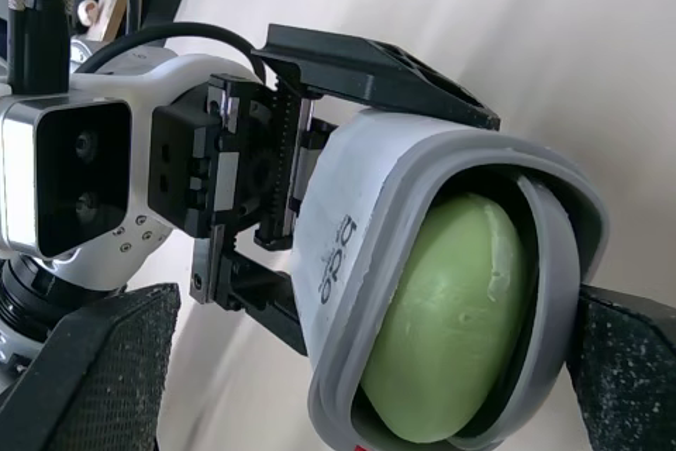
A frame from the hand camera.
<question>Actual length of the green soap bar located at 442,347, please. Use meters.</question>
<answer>0.042 m</answer>
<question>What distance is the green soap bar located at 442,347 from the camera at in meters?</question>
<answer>0.085 m</answer>
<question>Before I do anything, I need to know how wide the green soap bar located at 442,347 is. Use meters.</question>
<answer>0.020 m</answer>
